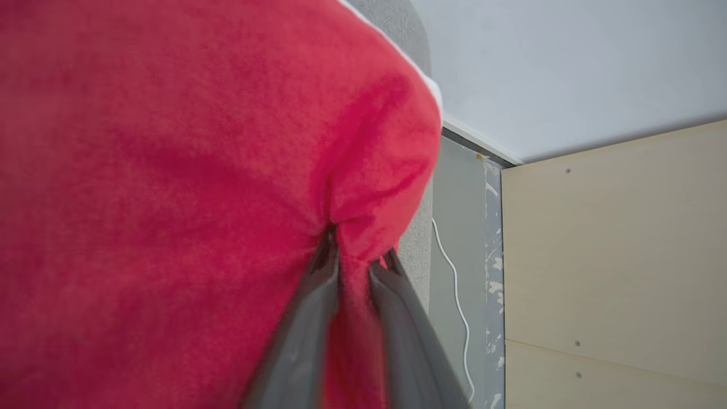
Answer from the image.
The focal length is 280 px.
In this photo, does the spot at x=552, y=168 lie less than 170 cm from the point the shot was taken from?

yes

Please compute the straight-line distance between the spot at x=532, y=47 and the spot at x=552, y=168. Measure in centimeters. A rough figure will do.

Estimated: 37 cm.

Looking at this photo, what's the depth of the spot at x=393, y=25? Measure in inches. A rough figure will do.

It's 11 in away.

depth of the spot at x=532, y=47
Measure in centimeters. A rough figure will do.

Depth: 45 cm.

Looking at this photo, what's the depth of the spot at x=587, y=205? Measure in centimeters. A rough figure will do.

I'd estimate 65 cm.

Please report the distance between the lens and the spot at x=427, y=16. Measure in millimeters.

Approximately 433 mm.

